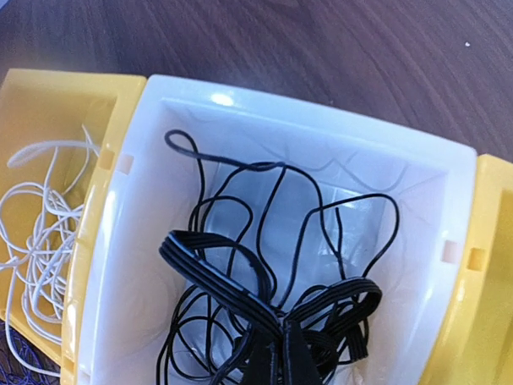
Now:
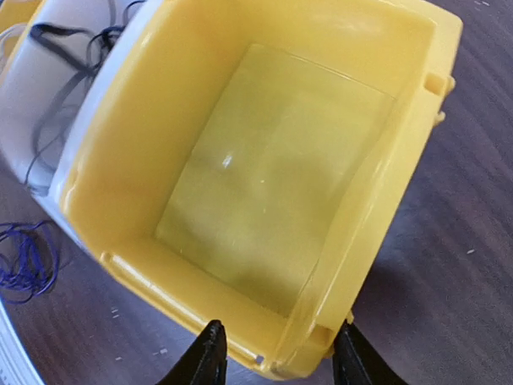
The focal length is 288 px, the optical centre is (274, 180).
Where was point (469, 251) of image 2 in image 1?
out of view
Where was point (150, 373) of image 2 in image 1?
out of view
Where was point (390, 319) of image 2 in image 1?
out of view
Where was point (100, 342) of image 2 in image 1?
out of view
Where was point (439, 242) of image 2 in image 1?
out of view
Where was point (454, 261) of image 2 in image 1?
out of view
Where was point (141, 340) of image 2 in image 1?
out of view
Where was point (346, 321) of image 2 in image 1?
on the gripper
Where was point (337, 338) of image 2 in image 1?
on the gripper
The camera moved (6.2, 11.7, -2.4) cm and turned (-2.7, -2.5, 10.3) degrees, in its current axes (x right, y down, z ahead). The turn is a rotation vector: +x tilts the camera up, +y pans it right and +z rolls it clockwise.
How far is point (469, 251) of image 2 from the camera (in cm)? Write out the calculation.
In image 1: out of view, so can't triangulate
Depth by eye ≈ 14.1 cm
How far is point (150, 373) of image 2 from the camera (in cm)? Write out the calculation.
In image 1: out of view, so can't triangulate
Depth by eye ≈ 16.7 cm
